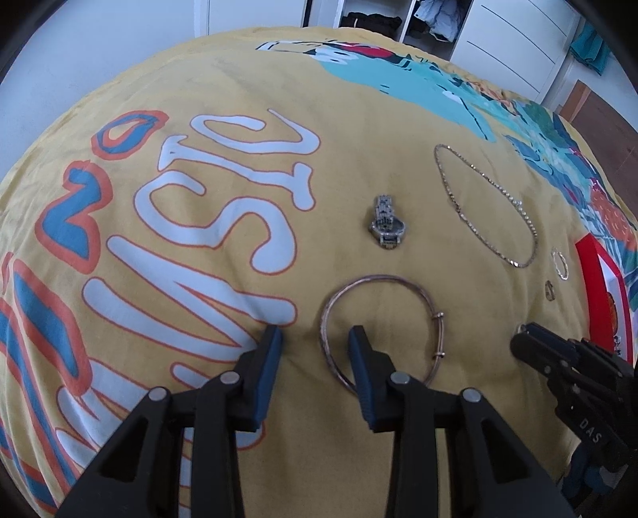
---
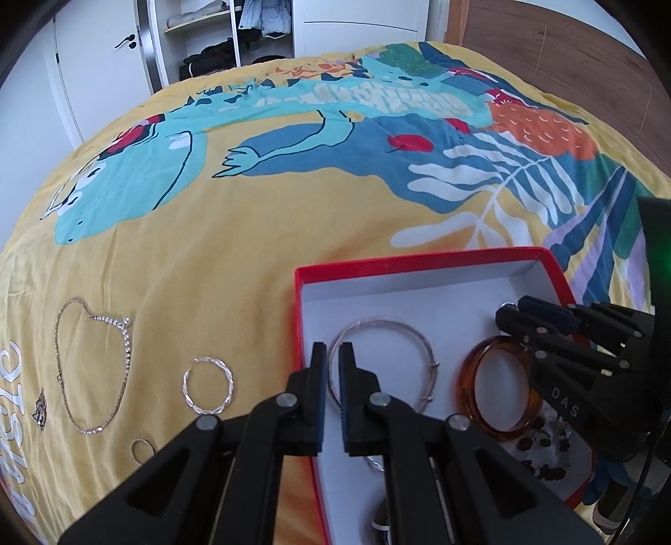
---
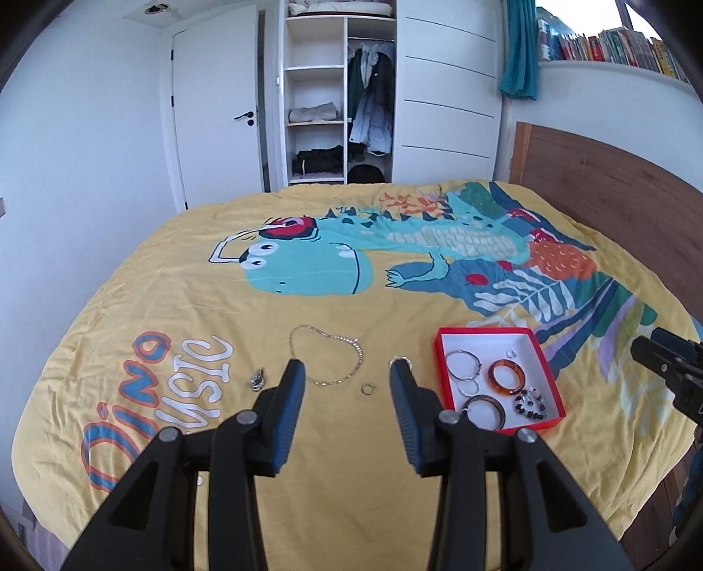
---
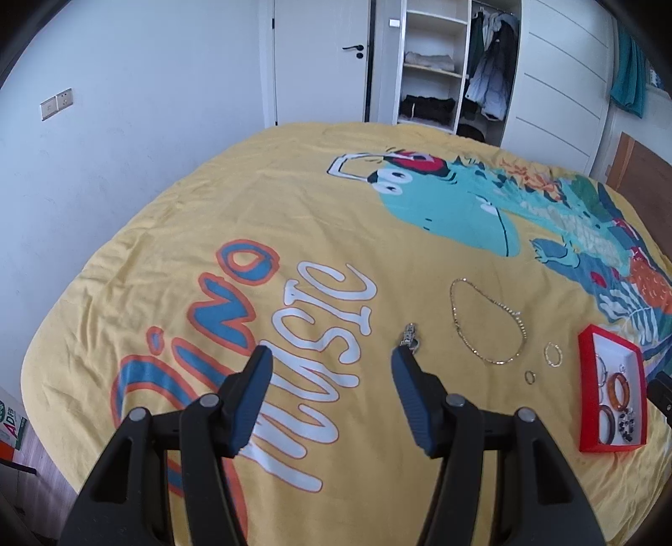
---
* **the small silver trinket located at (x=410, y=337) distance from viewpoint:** 30.0cm.
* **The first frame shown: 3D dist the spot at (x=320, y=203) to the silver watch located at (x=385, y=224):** 4.3cm.
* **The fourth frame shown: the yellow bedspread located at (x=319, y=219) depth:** 44.5cm.
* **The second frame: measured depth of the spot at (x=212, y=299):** 17.2cm.
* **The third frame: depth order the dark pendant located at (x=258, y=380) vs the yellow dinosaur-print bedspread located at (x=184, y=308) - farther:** The yellow dinosaur-print bedspread.
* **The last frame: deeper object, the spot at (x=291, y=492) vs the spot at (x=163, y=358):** The spot at (x=163, y=358).
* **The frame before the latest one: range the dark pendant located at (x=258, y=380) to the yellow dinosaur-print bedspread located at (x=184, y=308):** 28.3cm.
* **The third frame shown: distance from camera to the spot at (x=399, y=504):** 25.8cm.
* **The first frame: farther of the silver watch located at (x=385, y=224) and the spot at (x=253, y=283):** The silver watch located at (x=385, y=224).
